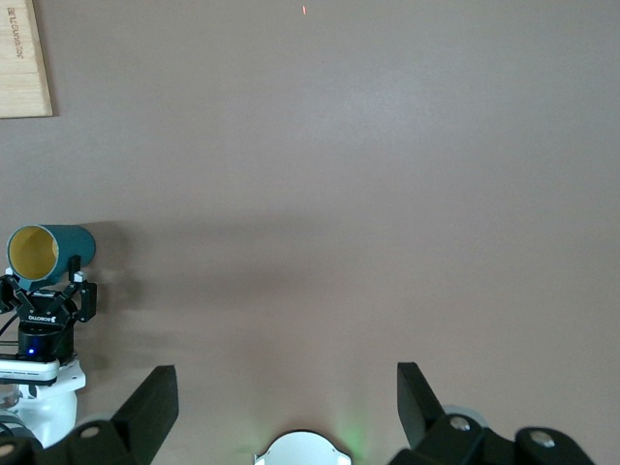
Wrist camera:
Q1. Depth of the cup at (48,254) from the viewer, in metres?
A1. 0.590 m.

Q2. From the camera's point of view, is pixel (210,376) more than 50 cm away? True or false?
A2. True.

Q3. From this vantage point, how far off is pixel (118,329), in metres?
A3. 0.681 m.

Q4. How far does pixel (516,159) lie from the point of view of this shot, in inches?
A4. 23.8 in.

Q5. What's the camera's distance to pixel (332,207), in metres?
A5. 0.626 m.

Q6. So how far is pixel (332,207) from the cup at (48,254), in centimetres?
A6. 46.0 cm.

